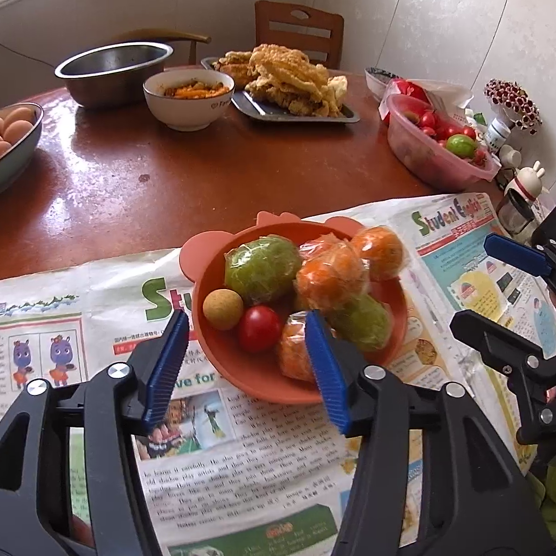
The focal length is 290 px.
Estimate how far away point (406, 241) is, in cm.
26.6
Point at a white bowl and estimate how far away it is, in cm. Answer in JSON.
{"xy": [182, 114], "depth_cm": 29.7}
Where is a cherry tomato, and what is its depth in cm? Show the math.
Pixel: (259, 326)
Opposite edges: (237, 335), (280, 321)
Span in the image = √((280 − 237)² + (335 − 321)²) = 45 px
Physical span ≈ 2.7 cm
Depth = focal length × physical span / span in the image = 290 × 2.7 / 45 = 17.4 cm
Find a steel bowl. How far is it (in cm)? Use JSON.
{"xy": [105, 77], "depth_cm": 29.1}
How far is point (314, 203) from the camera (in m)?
0.284
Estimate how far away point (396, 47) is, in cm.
75.6
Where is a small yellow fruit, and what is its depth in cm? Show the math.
Pixel: (223, 305)
Opposite edges: (209, 322), (238, 294)
Span in the image = √((238 − 209)² + (322 − 294)²) = 40 px
Physical span ≈ 2.5 cm
Depth = focal length × physical span / span in the image = 290 × 2.5 / 40 = 18.1 cm
